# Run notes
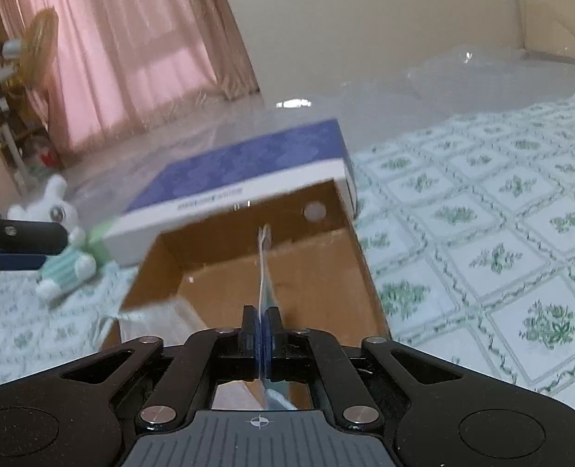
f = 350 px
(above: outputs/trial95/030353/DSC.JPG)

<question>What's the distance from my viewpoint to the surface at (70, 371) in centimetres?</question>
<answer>roughly 7.0 cm</answer>
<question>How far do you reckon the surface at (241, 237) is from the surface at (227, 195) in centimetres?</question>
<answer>roughly 6.7 cm</answer>
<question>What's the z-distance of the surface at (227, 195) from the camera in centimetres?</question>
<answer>roughly 43.1 cm</answer>
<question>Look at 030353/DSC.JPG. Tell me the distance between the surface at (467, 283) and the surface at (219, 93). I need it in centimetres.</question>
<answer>roughly 186.7 cm</answer>
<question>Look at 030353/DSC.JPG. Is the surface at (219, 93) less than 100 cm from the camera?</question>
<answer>no</answer>
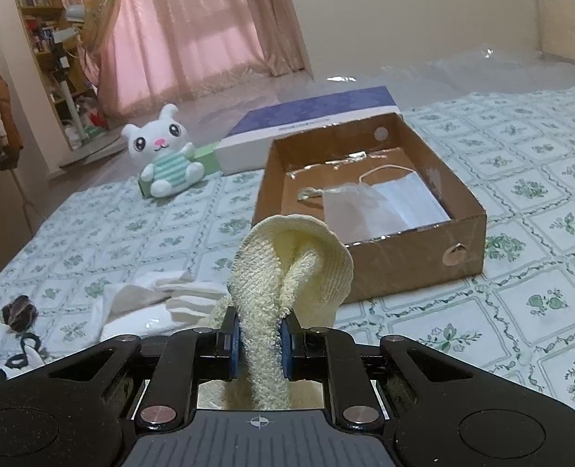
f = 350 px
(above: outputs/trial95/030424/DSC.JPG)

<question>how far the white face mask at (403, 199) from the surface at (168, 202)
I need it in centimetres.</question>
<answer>roughly 43.0 cm</answer>
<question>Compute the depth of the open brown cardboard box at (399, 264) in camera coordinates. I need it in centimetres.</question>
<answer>roughly 28.5 cm</answer>
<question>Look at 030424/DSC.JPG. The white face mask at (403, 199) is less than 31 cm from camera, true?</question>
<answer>no</answer>
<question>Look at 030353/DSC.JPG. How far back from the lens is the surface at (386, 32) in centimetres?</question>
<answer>roughly 110.0 cm</answer>
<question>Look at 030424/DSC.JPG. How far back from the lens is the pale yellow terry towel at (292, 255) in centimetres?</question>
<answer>roughly 14.8 cm</answer>
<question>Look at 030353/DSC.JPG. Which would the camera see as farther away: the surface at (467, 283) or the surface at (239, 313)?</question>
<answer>the surface at (239, 313)</answer>
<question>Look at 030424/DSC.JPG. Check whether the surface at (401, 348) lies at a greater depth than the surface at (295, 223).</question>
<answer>no</answer>
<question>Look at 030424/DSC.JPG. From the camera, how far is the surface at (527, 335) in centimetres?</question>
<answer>roughly 21.5 cm</answer>
